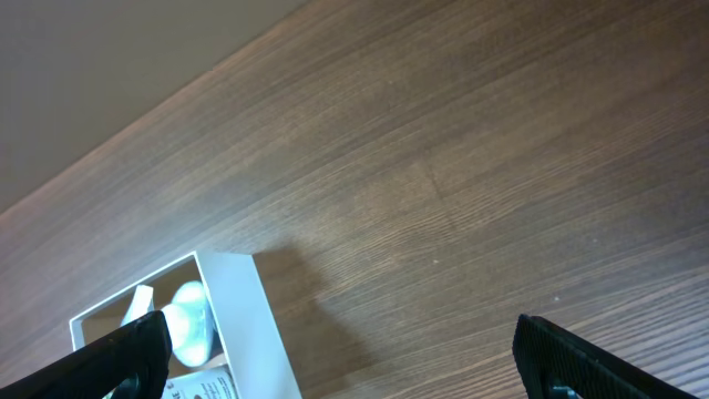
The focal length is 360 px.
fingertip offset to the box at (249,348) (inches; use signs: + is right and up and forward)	[-4.1, -8.6, 7.6]
